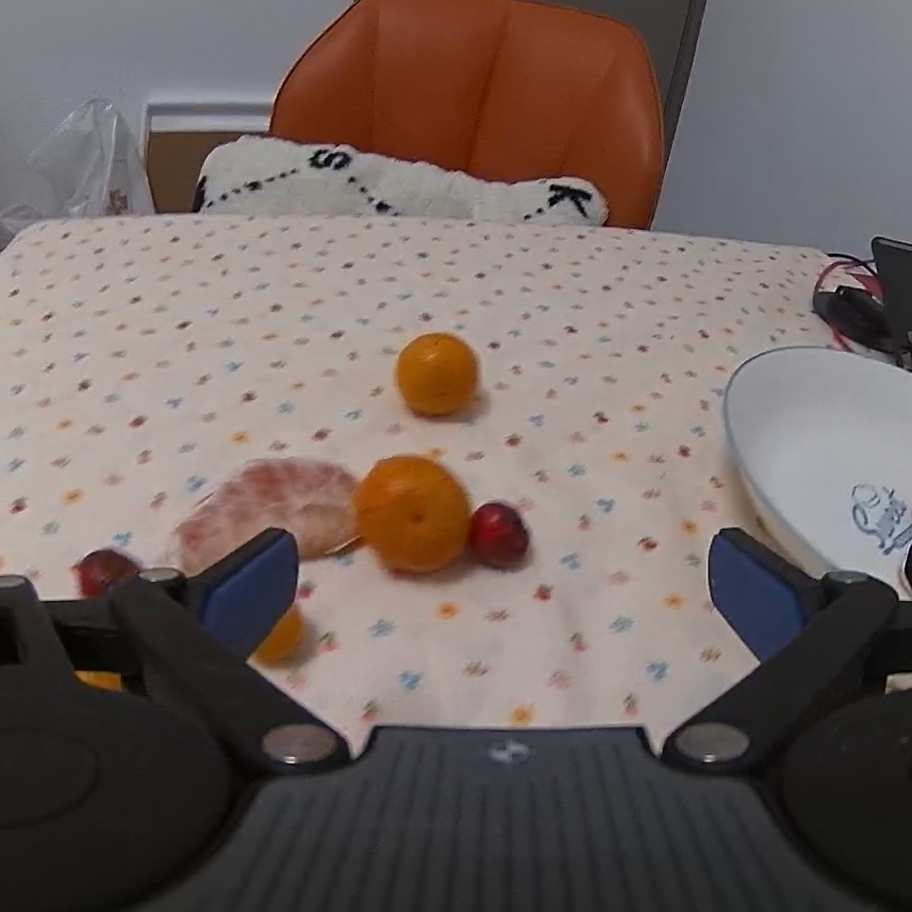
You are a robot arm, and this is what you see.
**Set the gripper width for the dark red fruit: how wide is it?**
The dark red fruit: about 2.3cm.

